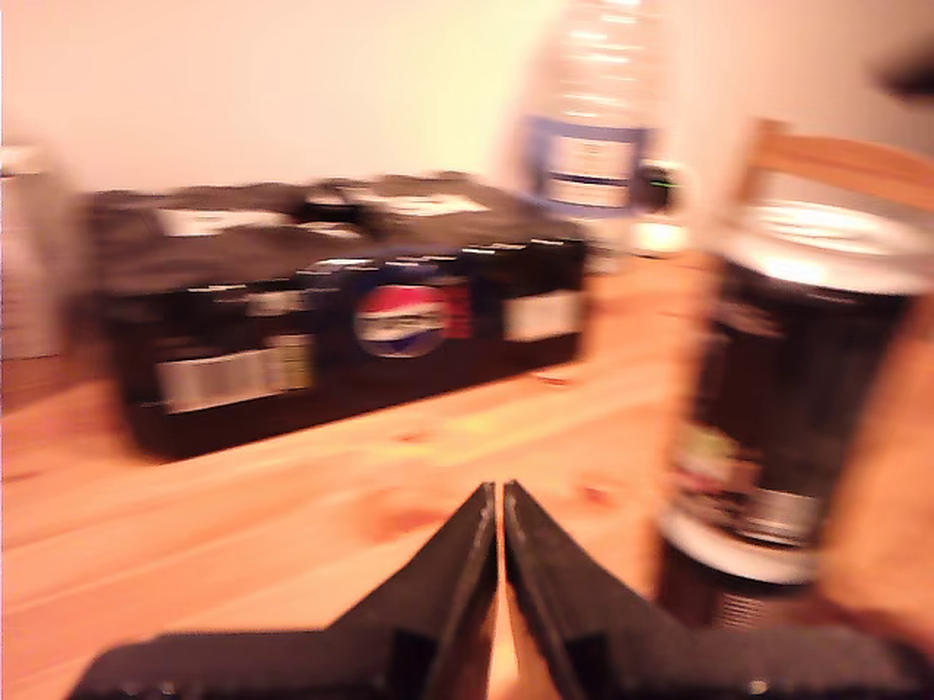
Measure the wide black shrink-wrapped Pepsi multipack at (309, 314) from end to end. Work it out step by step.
Physical size ≈ 36.1 cm
Edges: (104, 326), (584, 298)
Size in pixels = √((584 - 104)² + (326 - 298)²) = 481 px
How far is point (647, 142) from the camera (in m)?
0.74
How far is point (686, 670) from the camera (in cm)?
5.3
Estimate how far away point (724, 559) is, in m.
0.24
